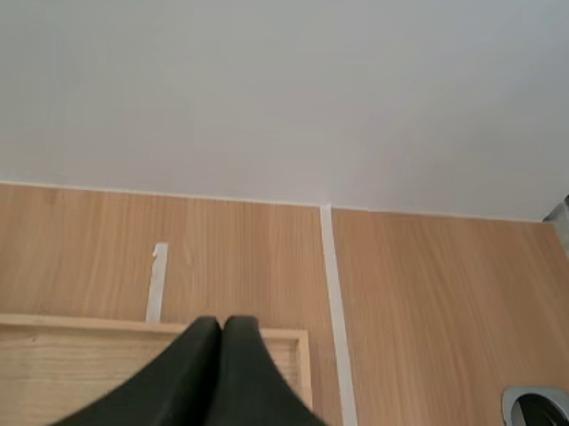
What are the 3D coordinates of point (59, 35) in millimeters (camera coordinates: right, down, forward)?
(-160, -126, 368)

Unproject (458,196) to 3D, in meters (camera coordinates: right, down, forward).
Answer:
(0.182, -0.018, 0.551)

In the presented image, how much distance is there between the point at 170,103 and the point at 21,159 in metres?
0.166

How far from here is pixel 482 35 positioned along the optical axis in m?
0.377

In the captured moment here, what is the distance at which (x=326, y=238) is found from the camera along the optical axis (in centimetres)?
53.3

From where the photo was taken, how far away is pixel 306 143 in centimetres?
47.2

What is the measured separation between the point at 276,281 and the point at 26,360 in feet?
0.709

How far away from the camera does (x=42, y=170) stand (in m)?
0.495

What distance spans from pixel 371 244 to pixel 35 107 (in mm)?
335

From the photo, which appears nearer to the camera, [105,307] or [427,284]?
[105,307]

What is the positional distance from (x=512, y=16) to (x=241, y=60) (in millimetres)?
196

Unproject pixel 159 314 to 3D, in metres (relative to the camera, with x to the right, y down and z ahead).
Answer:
(-0.108, 0.087, 0.456)

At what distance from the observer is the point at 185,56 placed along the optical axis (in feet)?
1.266

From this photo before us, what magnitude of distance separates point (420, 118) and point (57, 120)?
12.12 inches

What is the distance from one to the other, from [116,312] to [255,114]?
8.12 inches

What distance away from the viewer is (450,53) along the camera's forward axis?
15.34 inches

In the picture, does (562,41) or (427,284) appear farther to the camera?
(427,284)

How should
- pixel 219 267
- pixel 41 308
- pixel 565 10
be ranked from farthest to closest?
pixel 219 267 → pixel 41 308 → pixel 565 10

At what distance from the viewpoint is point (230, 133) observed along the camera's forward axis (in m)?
0.459

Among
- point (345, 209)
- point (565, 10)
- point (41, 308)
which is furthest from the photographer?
point (345, 209)

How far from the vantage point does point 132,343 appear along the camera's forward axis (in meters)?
0.428

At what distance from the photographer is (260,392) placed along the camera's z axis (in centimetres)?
8.0

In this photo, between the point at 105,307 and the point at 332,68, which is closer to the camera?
the point at 332,68
